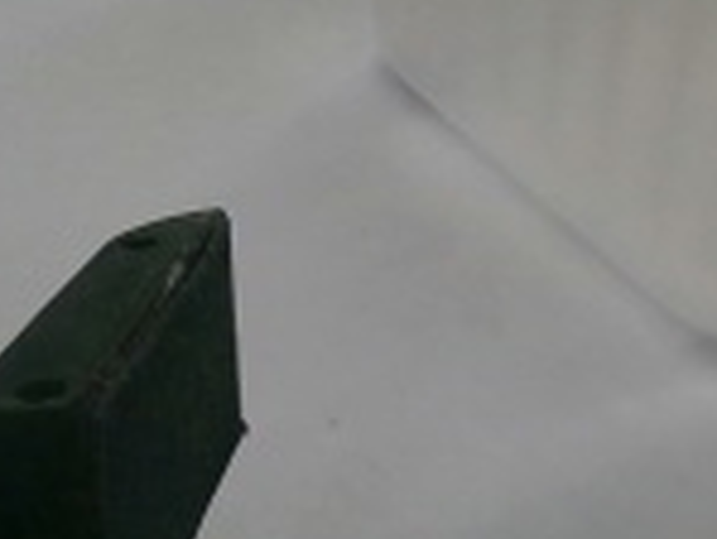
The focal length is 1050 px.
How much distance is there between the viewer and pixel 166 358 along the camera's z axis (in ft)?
0.270

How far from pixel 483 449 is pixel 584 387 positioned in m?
0.024

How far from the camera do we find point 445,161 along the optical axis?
0.767 feet

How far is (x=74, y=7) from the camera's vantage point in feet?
0.895

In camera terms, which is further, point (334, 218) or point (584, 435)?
point (334, 218)

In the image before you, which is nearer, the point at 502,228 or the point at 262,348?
the point at 262,348

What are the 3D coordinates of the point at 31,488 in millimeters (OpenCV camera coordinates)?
(-21, 14, 71)

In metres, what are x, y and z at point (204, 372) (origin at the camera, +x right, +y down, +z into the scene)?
(-0.013, 0.009, 0.091)

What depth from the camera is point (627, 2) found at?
0.158m

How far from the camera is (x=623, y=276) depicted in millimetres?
209

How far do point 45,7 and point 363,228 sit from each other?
11.3cm

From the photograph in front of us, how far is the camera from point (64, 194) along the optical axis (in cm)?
22.6

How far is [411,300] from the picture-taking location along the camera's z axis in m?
0.206

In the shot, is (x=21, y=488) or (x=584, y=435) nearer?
(x=21, y=488)

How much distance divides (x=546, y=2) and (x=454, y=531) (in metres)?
0.091

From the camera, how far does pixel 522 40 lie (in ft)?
0.628

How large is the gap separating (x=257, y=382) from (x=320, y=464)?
2.1cm

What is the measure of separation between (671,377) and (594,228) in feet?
0.111

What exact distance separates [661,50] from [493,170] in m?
0.077

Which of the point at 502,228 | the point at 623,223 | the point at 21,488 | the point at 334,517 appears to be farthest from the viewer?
the point at 502,228

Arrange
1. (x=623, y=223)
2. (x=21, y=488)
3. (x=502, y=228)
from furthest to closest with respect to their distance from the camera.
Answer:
(x=502, y=228) → (x=623, y=223) → (x=21, y=488)

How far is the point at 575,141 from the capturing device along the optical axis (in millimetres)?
195

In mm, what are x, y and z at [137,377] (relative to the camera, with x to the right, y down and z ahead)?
(-15, 8, 76)
